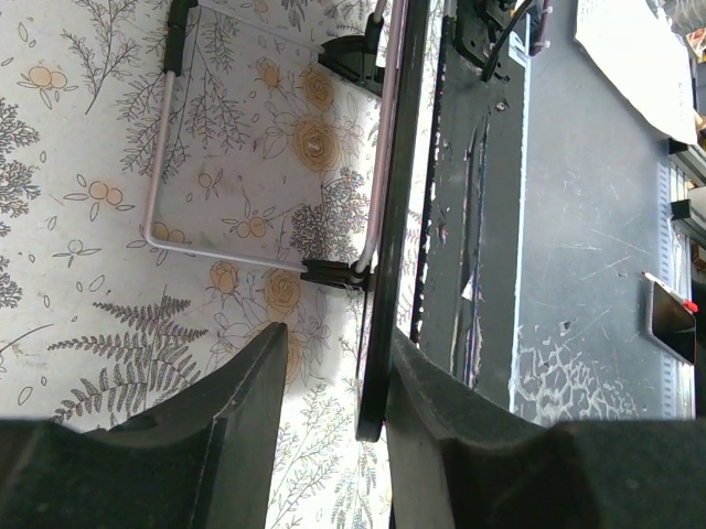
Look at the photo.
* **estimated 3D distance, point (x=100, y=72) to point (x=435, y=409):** 256 millimetres
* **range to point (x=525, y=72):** 507 millimetres
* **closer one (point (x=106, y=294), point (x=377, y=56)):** Point (x=106, y=294)
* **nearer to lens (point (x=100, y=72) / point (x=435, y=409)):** Point (x=435, y=409)
